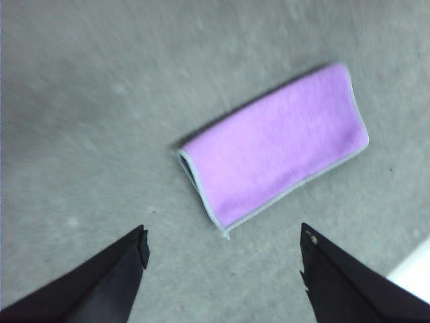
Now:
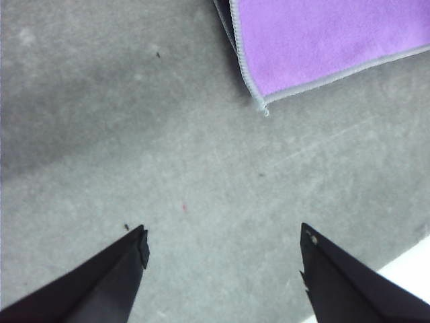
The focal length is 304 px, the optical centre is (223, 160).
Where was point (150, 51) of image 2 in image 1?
[148, 211]
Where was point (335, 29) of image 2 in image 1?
[268, 170]
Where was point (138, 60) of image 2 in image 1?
[141, 218]
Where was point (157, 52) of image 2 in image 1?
[153, 211]
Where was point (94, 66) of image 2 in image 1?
[115, 229]
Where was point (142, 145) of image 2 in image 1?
[149, 271]
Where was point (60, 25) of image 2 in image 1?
[92, 210]
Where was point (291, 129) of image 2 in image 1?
[250, 238]
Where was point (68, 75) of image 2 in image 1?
[99, 239]
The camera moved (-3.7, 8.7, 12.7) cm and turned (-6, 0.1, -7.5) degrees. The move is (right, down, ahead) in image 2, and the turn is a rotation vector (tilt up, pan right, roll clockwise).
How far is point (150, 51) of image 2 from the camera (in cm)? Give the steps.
Same point in image 1: (148, 211)
Lens distortion: small
Corrected for the turn = (148, 211) rotated by (6, -0.1, 7.5) degrees = (144, 169)
Parallax in y = 169 - 51 = 118 px
Pixels from centre = 169 - 160 = 9 px
Depth = (focal length · move down - pixels from centre · move ahead) / parallax = (304 · 8.7 - 9 · 12.7) / 118 = (2644.8 - 114.3) / 118 = 2530.5 / 118 = 21.4 cm
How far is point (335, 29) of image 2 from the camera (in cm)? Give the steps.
Same point in image 1: (268, 170)
Lens distortion: small
Corrected for the turn = (268, 170) rotated by (6, -0.1, 7.5) degrees = (268, 144)
Parallax in y = 144 - 29 = 115 px
Pixels from centre = 144 - 160 = -16 px
Depth = (focal length · move down - pixels from centre · move ahead) / parallax = (304 · 8.7 - (-16) · 12.7) / 115 = (2644.8 - (-203.2)) / 115 = 2848 / 115 = 24.8 cm
